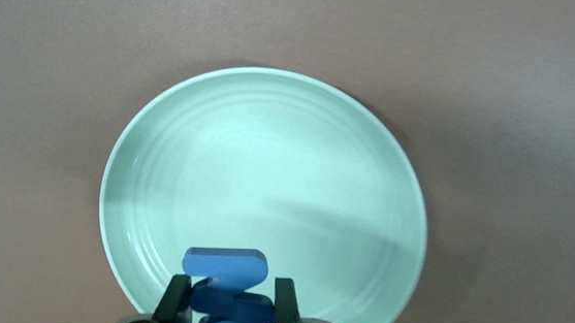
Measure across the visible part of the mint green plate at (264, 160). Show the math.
Real size ~ 19.3 cm
Edge pixels: (104, 173), (425, 225)
Size in pixels = sqrt((425 - 104)**2 + (225 - 173)**2) = 325 px
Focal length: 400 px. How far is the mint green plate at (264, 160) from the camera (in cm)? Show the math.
Distance = focal length * real size / size in pixels = 400 * 19.3 / 325 = 23.8 cm
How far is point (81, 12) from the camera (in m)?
0.251
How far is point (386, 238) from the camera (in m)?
0.243
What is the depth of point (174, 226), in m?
0.272
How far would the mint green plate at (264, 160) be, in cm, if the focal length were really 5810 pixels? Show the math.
Distance = focal length * real size / size in pixels = 5810 * 19.3 / 325 = 345.0 cm
